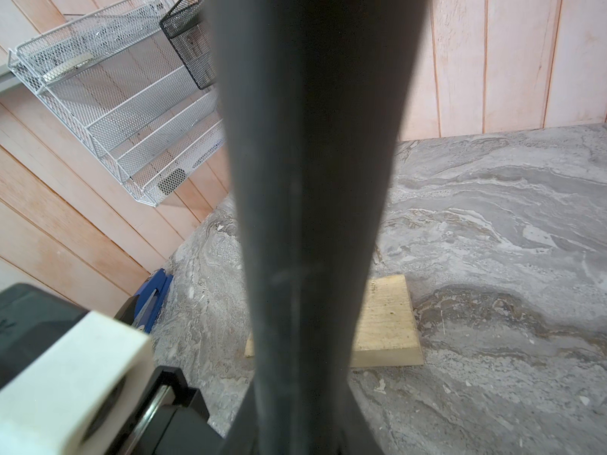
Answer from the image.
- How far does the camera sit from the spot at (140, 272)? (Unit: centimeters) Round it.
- 67 cm
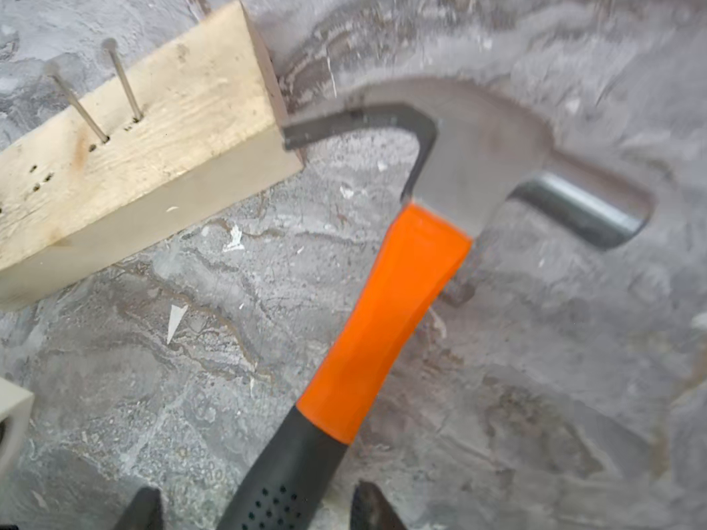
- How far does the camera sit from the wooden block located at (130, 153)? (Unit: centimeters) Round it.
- 21 cm
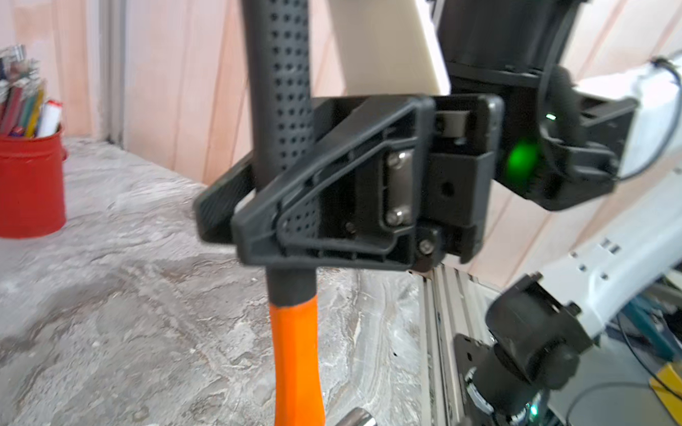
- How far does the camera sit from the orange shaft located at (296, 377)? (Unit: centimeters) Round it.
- 13 cm
